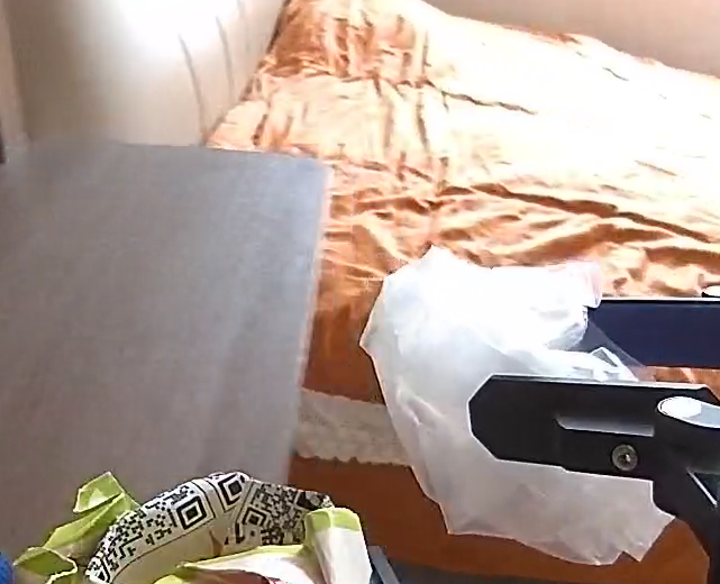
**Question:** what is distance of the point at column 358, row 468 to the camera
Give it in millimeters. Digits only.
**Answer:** 804

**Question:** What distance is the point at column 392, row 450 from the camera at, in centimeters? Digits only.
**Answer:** 78.4

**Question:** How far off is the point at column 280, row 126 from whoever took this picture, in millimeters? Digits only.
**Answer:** 1147

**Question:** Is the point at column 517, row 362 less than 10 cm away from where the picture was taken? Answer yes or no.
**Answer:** No.

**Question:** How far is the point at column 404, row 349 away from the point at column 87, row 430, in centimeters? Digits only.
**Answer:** 13.1

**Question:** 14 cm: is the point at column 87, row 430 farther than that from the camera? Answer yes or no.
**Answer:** Yes.

